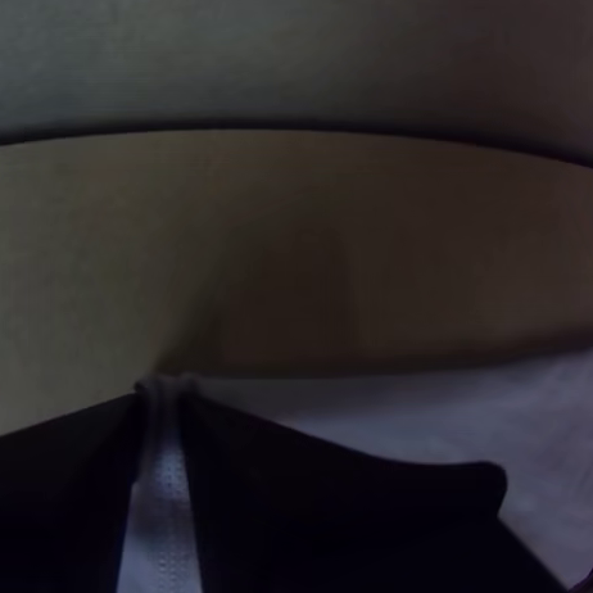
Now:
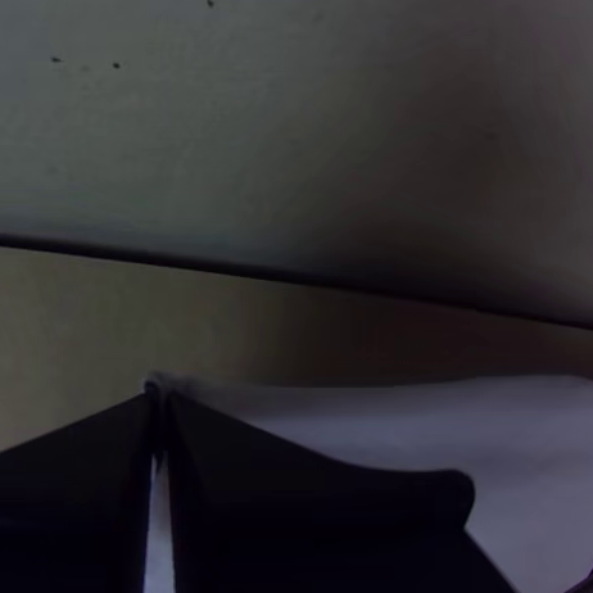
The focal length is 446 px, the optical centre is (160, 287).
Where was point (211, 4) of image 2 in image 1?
out of view
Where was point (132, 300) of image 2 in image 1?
[58, 199]
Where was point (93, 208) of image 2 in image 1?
out of view
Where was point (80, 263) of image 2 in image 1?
out of view
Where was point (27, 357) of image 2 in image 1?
out of view
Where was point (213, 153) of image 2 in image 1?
out of view
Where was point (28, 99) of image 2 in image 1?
out of view
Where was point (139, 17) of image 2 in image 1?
out of view
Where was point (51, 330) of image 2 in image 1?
out of view
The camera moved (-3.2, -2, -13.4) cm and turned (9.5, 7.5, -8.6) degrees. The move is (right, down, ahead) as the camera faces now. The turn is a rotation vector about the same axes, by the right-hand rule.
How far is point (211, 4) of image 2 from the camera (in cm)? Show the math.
Same point in image 1: out of view, so can't triangulate
Depth ≈ 14.9 cm
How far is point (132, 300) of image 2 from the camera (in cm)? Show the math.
Same point in image 1: (58, 199)
Lens distortion: small
Corrected for the turn = (58, 199) rotated by (-9.5, -7.5, 8.6) degrees = (7, 253)
Shift in x = 7 - 132 = -125 px
Pixels from centre = 7 - 160 = -153 px
Depth = (focal length · move right - pixels from centre · move ahead) / shift = (446 · (-3.2) - (-153) · (-13.4)) / (-125) = (-1427.2 - 2050.2) / (-125) = -3477.4 / (-125) = 27.8 cm
